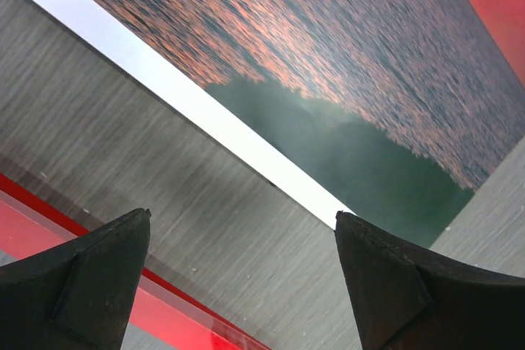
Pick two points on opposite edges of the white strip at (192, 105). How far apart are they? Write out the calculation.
Physical span ≈ 1.6 cm
Edge pixels: (184, 116), (204, 91)
Span in pixels = √((204 − 184)² + (116 − 91)²) = 32 px
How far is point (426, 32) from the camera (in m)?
0.178
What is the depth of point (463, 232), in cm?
23.6
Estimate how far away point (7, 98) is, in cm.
14.2
